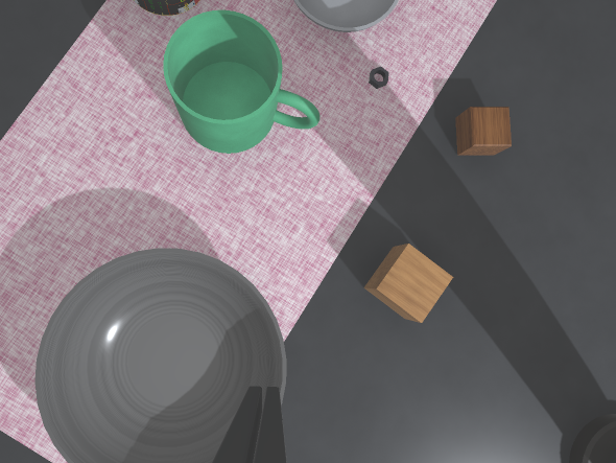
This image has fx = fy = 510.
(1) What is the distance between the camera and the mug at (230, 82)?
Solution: 0.454m
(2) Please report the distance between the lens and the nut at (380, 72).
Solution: 0.471m
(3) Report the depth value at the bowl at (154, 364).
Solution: 0.425m
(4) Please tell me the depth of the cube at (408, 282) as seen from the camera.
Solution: 0.414m
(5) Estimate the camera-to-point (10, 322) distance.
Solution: 0.419m
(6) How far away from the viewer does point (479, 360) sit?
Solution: 0.461m
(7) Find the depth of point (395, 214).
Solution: 0.464m
